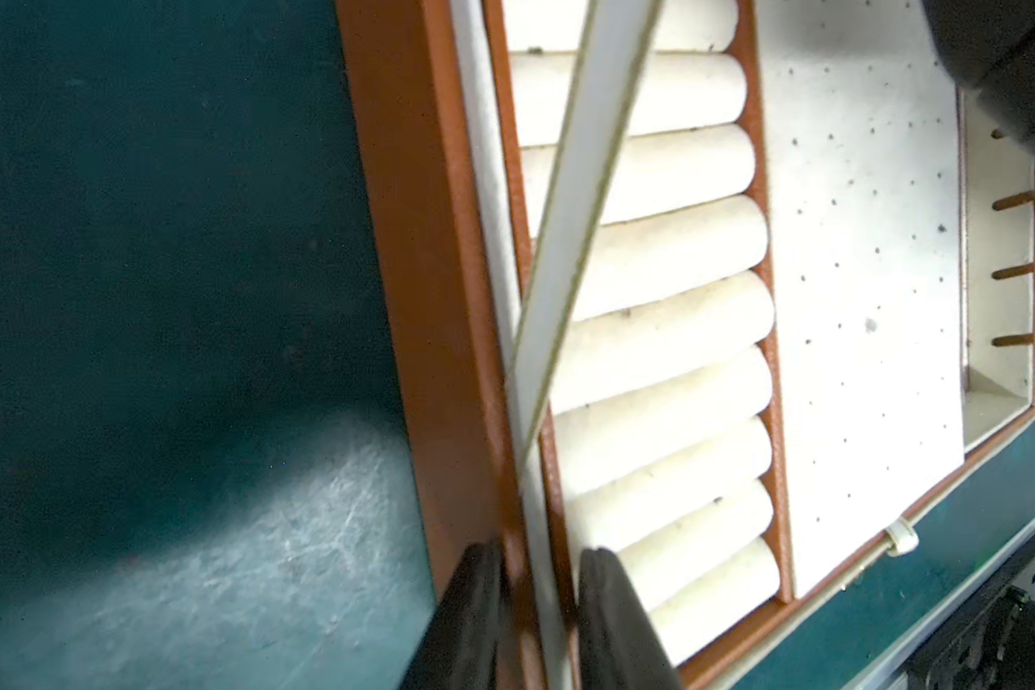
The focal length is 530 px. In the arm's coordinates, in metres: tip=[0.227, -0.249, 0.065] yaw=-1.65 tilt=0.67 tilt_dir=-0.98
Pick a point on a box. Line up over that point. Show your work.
Box: pixel (374, 151)
Where the gripper would land: (546, 579)
Offset right in the picture: about -0.020 m
Offset up in the picture: about 0.075 m
Picture right, in the arm's axes = (cos(yaw), sin(yaw)) = (cos(-1.65), sin(-1.65)) = (-0.079, -0.997)
Picture up, in the arm's axes = (-sin(yaw), cos(yaw)) = (0.997, -0.079)
Move = offset right * picture right + offset up * picture up = -0.020 * (-0.079, -0.997) + 0.075 * (0.997, -0.079) = (0.076, 0.014) m
Goal = tip + move = (0.227, -0.249) + (0.076, 0.014) = (0.303, -0.235) m
Distance to move = sqrt(0.076^2 + 0.014^2) = 0.077 m
Already lined up (within 0.02 m)? 0.077 >= 0.02, so no
